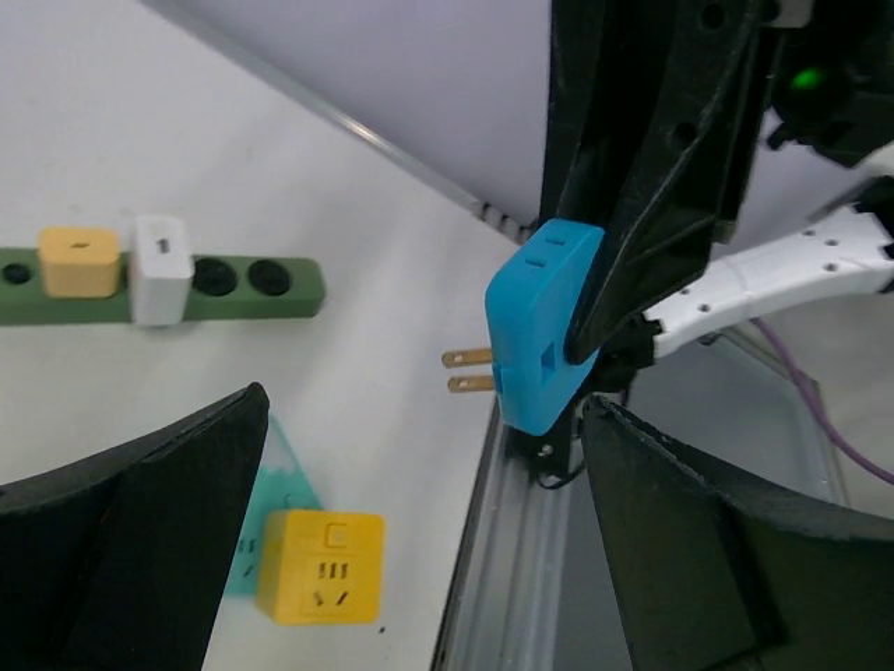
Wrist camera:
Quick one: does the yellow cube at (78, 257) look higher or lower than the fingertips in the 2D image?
higher
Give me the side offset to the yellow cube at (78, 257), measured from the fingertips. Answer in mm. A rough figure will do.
227 millimetres left
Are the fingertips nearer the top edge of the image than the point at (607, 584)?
yes
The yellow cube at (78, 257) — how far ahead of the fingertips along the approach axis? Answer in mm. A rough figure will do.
approx. 172 millimetres
